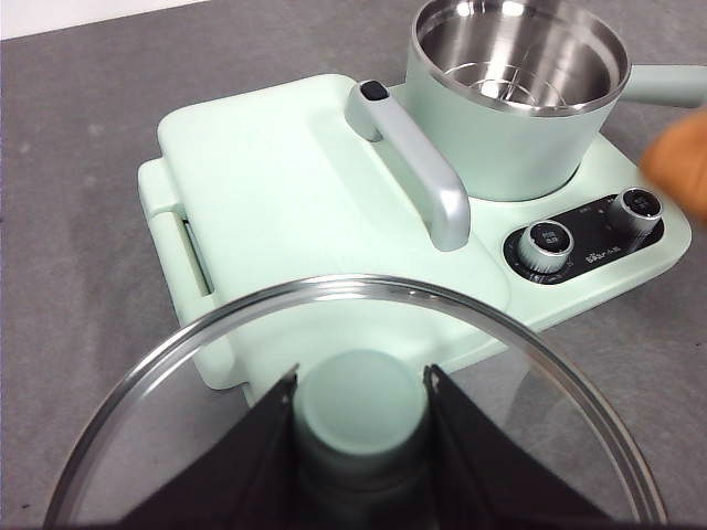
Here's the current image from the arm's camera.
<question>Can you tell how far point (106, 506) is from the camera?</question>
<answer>Approximately 14 centimetres.</answer>
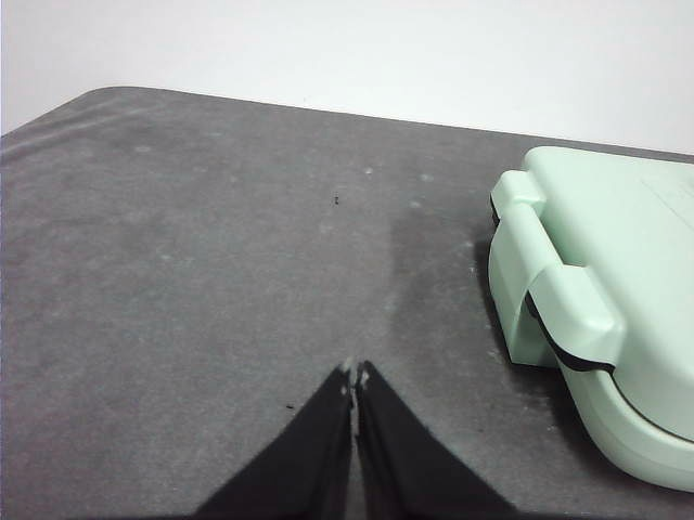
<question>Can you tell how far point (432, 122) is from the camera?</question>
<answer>Approximately 70 centimetres.</answer>
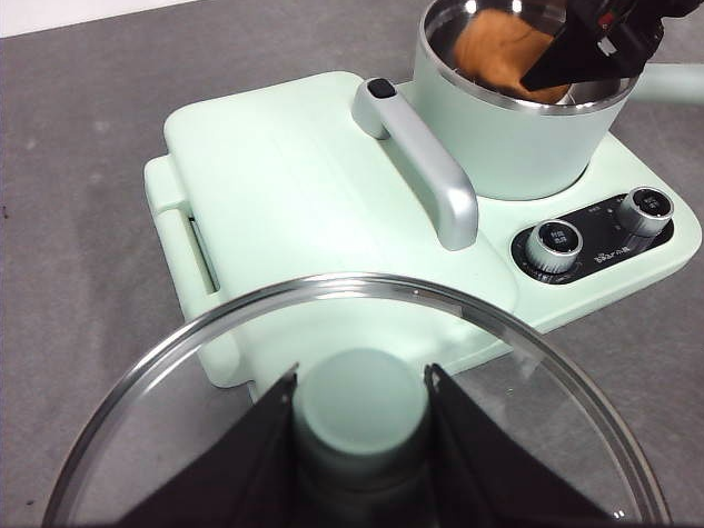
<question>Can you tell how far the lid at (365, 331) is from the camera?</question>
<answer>Approximately 28 centimetres.</answer>
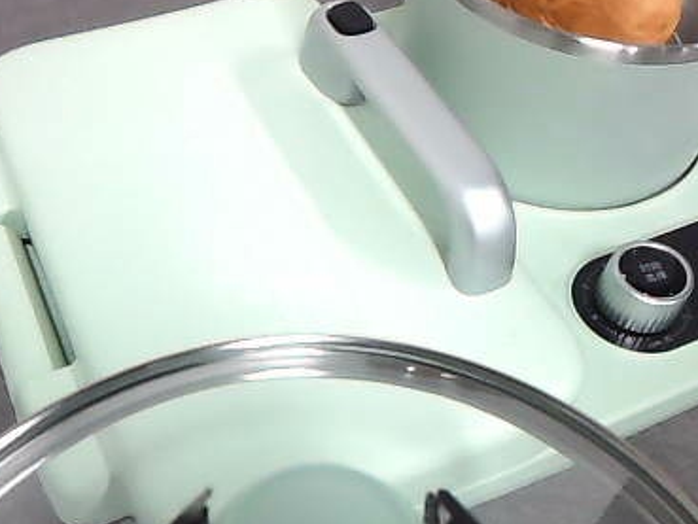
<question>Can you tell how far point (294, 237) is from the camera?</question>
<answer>Approximately 33 centimetres.</answer>
